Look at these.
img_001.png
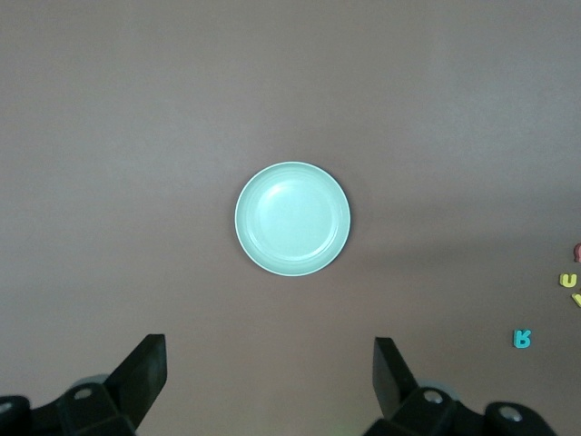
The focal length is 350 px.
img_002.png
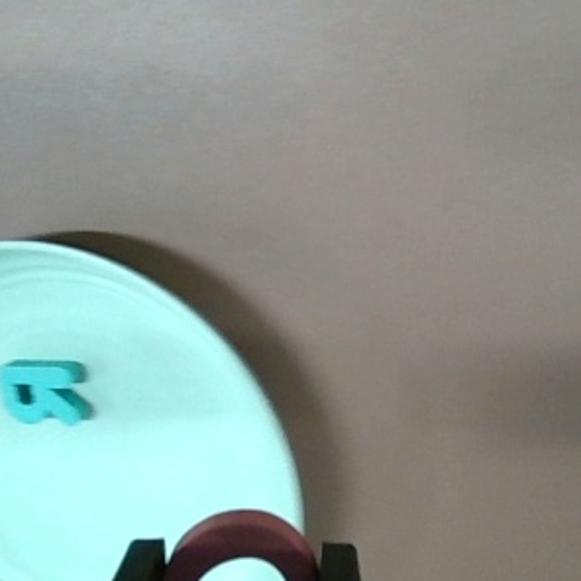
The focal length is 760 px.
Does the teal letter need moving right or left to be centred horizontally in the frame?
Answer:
right
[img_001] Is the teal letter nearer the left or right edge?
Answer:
right
